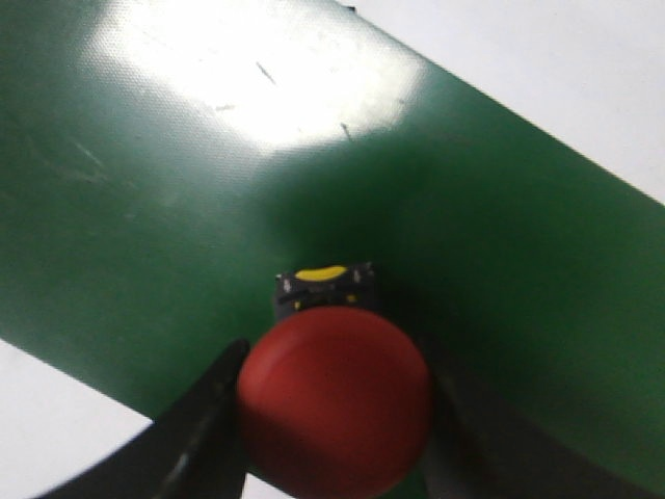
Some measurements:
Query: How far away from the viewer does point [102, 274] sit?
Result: 0.166 m
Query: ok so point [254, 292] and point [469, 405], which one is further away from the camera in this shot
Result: point [254, 292]
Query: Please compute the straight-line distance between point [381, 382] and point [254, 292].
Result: 0.085 m
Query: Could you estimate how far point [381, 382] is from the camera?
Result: 0.090 m
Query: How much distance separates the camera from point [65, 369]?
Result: 0.170 m
